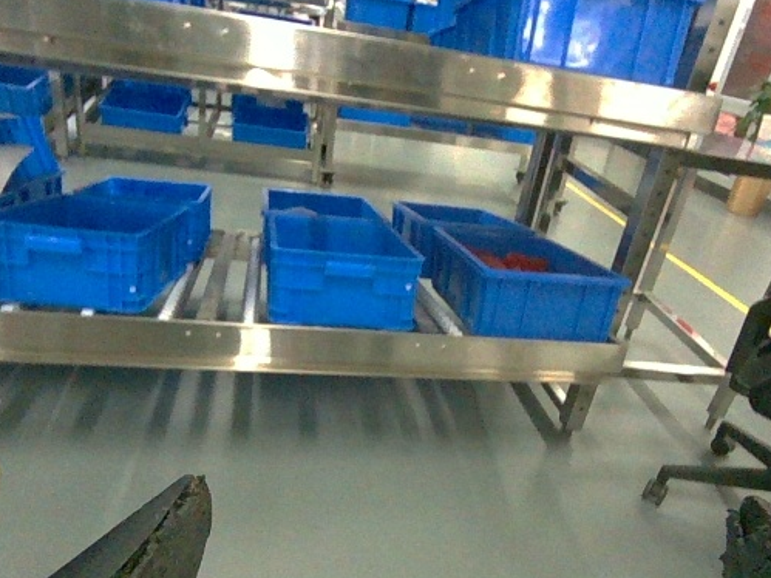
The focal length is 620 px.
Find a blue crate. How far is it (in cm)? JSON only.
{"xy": [342, 272], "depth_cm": 130.5}
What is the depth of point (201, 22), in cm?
94.8
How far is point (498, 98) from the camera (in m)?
1.104
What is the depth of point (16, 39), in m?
0.914
